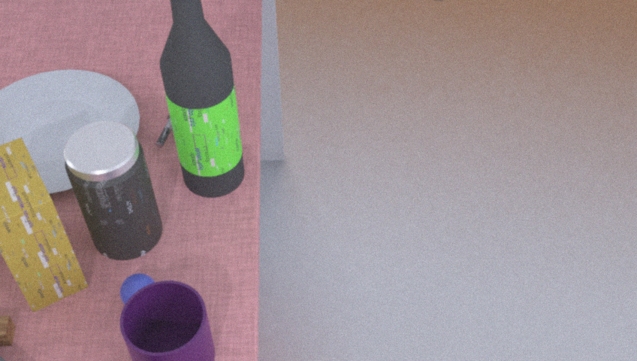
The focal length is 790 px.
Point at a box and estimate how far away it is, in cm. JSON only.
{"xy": [34, 232], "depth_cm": 78.0}
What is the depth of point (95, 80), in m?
1.078
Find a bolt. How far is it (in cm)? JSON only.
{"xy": [164, 133], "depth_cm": 101.6}
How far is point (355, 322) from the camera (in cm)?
170.5
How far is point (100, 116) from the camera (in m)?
1.047
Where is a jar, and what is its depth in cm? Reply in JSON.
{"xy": [113, 189], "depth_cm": 80.6}
